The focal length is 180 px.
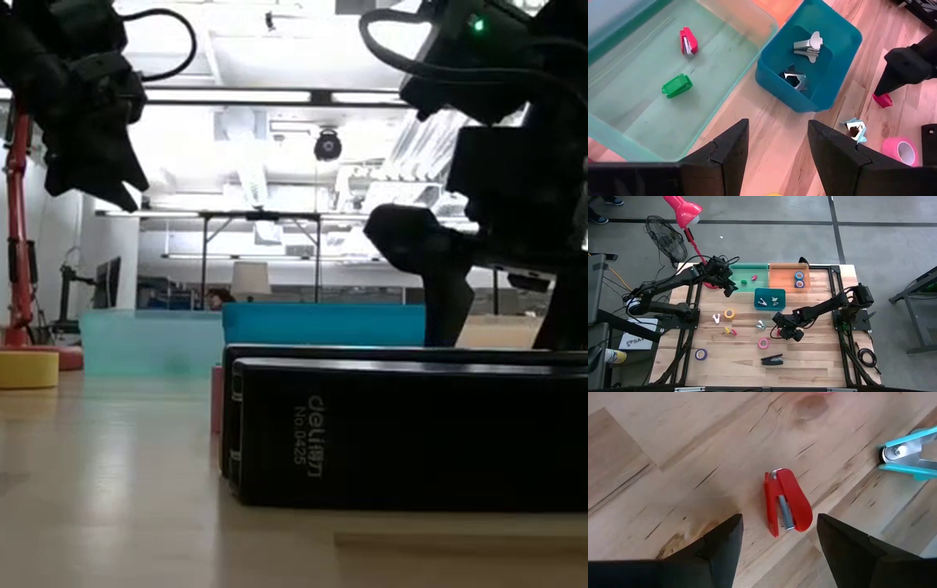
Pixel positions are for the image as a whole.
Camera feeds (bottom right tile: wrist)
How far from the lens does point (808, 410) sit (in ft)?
0.408

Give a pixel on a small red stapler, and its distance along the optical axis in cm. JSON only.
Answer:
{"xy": [787, 503], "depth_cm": 10.3}

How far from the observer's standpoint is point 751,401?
0.113m

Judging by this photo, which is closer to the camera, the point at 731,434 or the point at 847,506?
the point at 731,434

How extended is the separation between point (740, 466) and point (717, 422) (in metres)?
0.029

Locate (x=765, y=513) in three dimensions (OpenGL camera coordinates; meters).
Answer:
(0.000, -0.015, -0.116)

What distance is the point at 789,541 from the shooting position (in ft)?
0.395

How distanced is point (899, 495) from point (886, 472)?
0.024 m

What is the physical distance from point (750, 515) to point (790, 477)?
3.5 cm

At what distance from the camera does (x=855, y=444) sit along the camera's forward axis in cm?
13.5

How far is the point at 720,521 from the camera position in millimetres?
108

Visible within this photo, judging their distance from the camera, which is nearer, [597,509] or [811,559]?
[597,509]

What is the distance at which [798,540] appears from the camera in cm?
12.2

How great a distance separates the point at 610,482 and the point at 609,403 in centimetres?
4.2

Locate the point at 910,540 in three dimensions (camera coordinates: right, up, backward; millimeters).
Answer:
(125, -44, -151)

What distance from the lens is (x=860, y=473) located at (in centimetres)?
13.7

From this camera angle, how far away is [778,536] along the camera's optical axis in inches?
4.65

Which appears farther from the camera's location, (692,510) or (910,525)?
(910,525)
